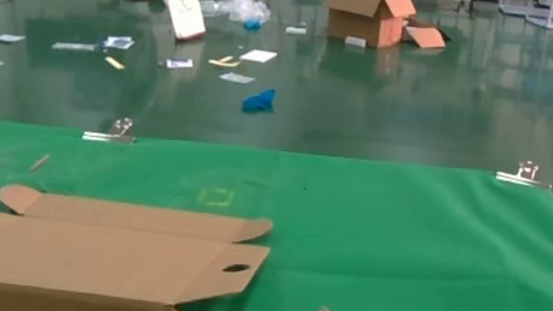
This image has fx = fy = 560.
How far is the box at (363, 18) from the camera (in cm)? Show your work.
Physical span: about 58.9 cm
Endpoints: (329, 15), (403, 22)
Apparent span = sqrt((403 - 329)^2 + (22 - 15)^2) = 74 px
Distance from the camera = focal length * physical span / apparent span = 560 * 58.9 / 74 = 445.7 cm
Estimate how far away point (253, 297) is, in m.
0.509
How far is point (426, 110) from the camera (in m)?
3.240
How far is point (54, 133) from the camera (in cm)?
80.1
